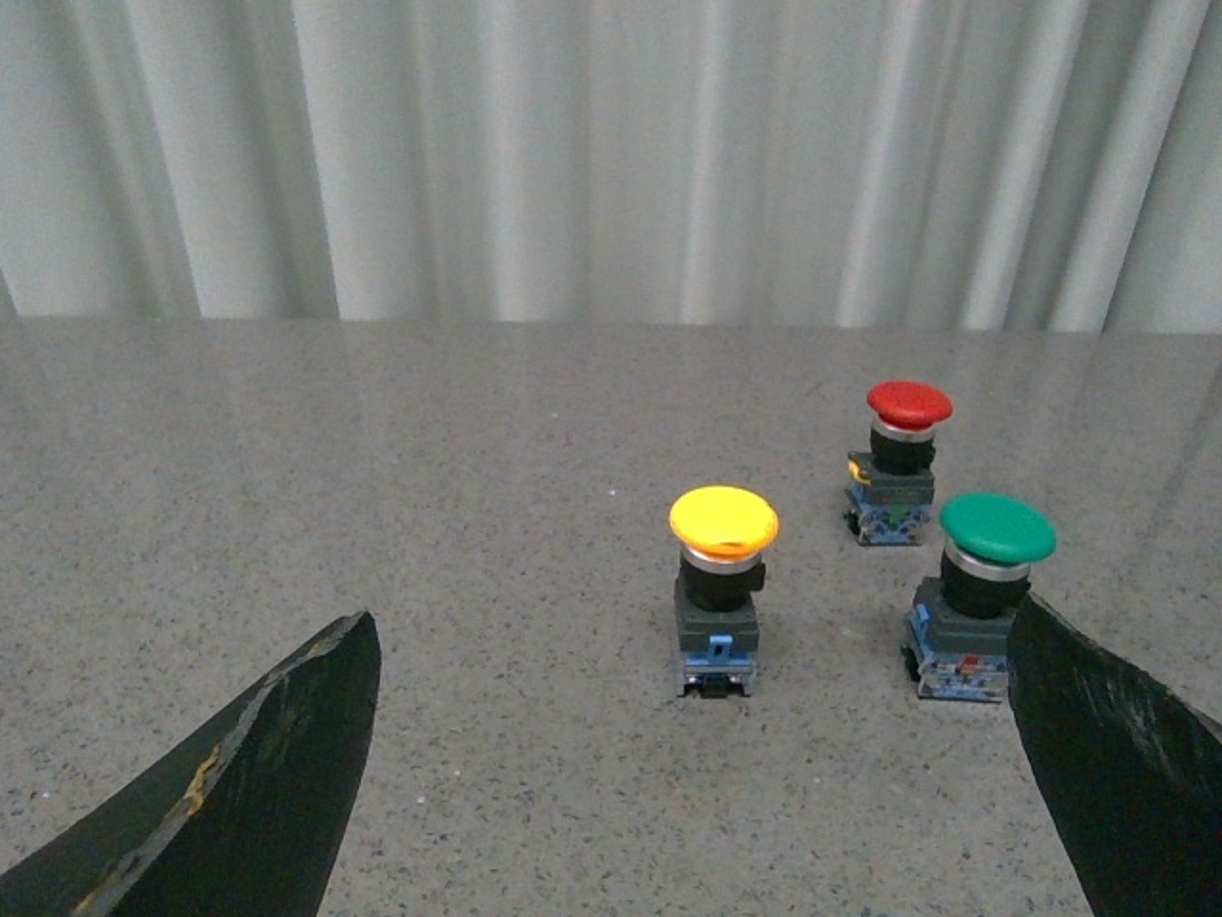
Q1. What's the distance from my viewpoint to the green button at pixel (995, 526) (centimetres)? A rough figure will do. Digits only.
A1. 26

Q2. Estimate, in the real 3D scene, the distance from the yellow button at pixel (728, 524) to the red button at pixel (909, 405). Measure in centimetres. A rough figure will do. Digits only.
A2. 13

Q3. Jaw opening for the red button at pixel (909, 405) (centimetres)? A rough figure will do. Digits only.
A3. 4

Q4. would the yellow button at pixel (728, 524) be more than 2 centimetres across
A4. Yep.

